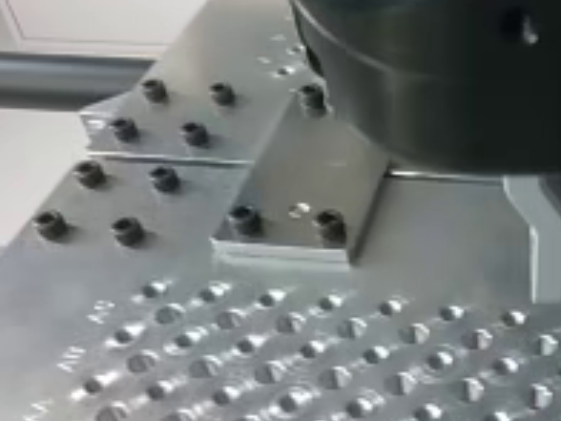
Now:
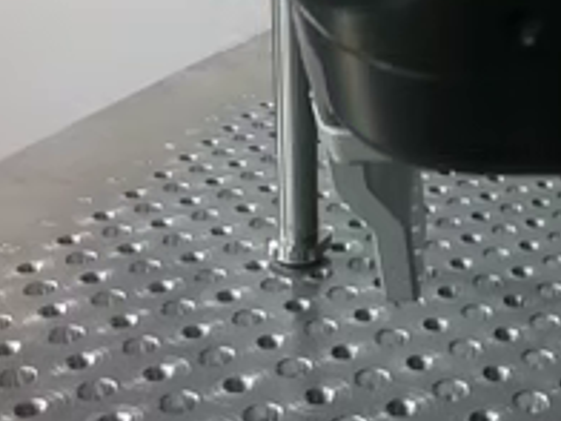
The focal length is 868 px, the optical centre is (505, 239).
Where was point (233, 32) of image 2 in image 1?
out of view
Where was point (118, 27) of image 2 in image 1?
out of view
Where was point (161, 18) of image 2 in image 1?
out of view
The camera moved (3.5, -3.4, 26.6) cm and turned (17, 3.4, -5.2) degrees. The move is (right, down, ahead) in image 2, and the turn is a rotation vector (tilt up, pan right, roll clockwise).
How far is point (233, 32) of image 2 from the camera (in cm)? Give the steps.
Same point in image 1: out of view, so can't triangulate
Estimated depth ≈ 122.2 cm
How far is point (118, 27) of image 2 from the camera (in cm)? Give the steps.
Same point in image 1: out of view, so can't triangulate
Estimated depth ≈ 124.3 cm
